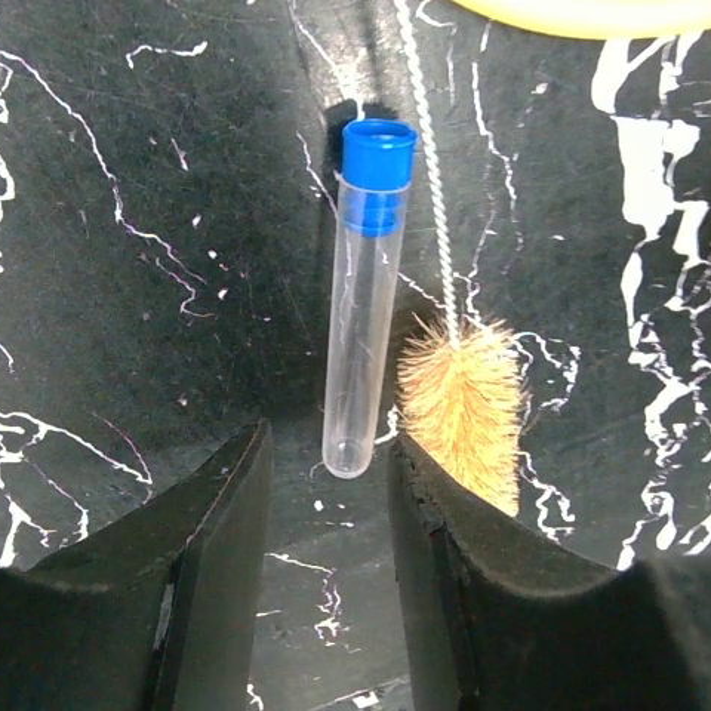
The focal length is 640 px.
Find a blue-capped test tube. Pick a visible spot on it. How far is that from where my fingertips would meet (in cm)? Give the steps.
Where the fingertips would meet: at (324, 438), depth ≈ 14.9 cm
Blue-capped test tube: at (379, 141), depth ≈ 11.0 cm
Ahead = object depth - fingertip depth = 11.0 - 14.9 = -3.9 cm
Right of the fingertips ≈ 1.0 cm
Down from the fingertips ≈ -5.6 cm
Distance = sqrt(ahead^2 + right^2 + down^2) = sqrt((-3.9)^2 + 1.0^2 + (-5.6)^2) = 6.9 cm
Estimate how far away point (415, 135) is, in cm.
11.2
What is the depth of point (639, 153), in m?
0.133
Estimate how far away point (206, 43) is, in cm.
10.4
